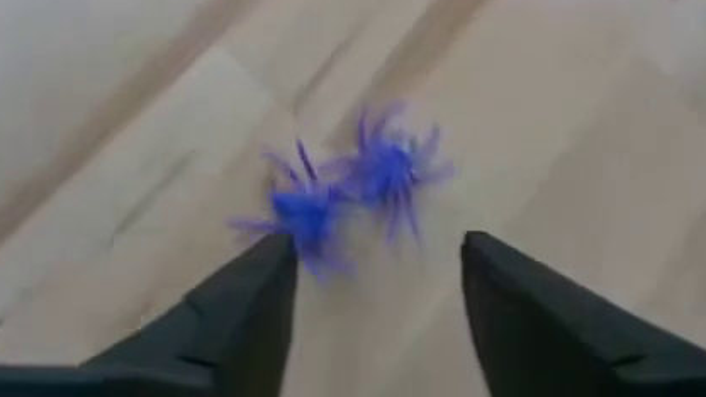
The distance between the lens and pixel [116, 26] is 0.124 m.
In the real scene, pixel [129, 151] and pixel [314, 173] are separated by 0.044 m, point to point.
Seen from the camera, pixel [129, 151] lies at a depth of 0.124 m.
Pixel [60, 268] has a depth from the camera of 0.119 m.
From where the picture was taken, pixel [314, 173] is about 0.136 m away.
